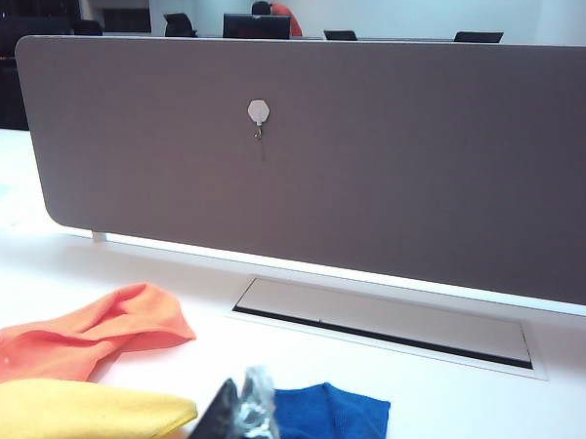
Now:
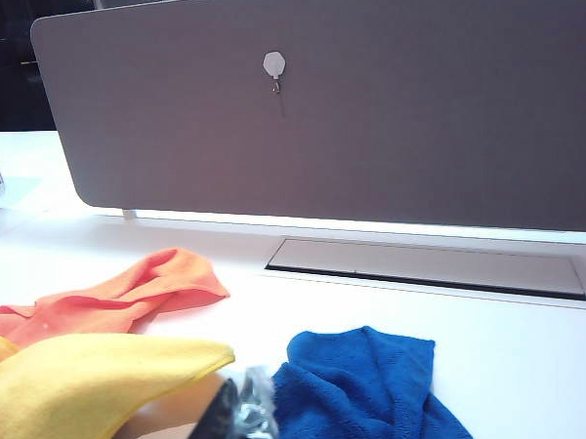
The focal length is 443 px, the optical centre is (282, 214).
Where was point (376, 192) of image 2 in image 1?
[346, 241]
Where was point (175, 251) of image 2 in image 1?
[144, 286]
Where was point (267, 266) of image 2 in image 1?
[235, 308]
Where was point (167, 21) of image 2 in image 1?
[157, 59]
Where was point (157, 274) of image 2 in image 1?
[124, 311]
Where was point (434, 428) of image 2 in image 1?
out of view
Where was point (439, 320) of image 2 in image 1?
[396, 380]
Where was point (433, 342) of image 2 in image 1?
[388, 404]
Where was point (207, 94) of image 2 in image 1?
[190, 131]
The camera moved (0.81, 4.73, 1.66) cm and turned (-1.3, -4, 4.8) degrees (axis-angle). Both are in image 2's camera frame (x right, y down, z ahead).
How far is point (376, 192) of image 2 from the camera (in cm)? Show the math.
Match in image 1: (346, 241)
Lens distortion: small
Corrected for the turn = (346, 241) rotated by (1.3, 4, -4.8) degrees = (379, 224)
Shift in y = 224 - 192 = 32 px
Pixels from centre = 224 - 214 = 10 px
Depth = (focal length * move down - pixels from centre * move ahead) / shift = (443 * 4.73 - 10 * 1.66) / 32 = (2095.39 - 16.6) / 32 = 2078.79 / 32 = 65.0 cm
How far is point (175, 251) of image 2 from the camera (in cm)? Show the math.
Match in image 1: (144, 286)
Lens distortion: small
Corrected for the turn = (144, 286) rotated by (1.3, 4, -4.8) degrees = (184, 284)
Shift in y = 284 - 251 = 33 px
Pixels from centre = 284 - 214 = 70 px
Depth = (focal length * move down - pixels from centre * move ahead) / shift = (443 * 4.73 - 70 * 1.66) / 33 = (2095.39 - 116.2) / 33 = 1979.19 / 33 = 60.0 cm
